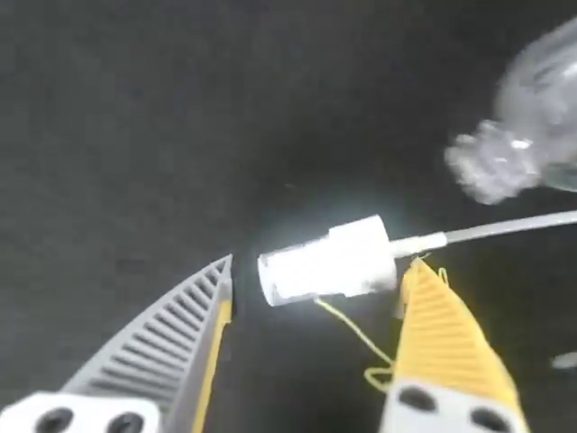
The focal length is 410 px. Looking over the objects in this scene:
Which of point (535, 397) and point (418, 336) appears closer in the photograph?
point (418, 336)

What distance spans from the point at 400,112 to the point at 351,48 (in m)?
0.025

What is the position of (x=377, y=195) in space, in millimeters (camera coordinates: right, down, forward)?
(33, -5, 137)

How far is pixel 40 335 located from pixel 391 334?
12.9cm

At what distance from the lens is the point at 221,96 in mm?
125

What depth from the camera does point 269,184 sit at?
134 mm

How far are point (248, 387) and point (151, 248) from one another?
0.219 feet

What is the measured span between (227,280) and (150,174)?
44 mm

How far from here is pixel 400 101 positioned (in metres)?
0.127

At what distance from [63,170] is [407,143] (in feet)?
0.359

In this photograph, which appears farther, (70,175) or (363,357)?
(363,357)

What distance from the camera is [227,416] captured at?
16.3 cm

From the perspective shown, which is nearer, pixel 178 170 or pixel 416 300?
pixel 416 300

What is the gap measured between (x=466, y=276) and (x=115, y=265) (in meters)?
0.124

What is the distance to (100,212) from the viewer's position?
0.442ft

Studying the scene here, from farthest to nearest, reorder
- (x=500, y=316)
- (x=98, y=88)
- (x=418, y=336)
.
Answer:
(x=500, y=316), (x=98, y=88), (x=418, y=336)

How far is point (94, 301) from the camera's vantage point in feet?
0.476

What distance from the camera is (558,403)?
168mm

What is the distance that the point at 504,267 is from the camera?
14.8 cm

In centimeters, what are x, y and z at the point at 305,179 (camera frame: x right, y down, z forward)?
(0.9, -1.0, 13.4)

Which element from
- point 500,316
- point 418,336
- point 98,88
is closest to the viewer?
point 418,336

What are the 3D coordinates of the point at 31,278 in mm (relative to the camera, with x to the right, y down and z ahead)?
(-85, 23, 141)

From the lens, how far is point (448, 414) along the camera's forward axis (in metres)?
0.070
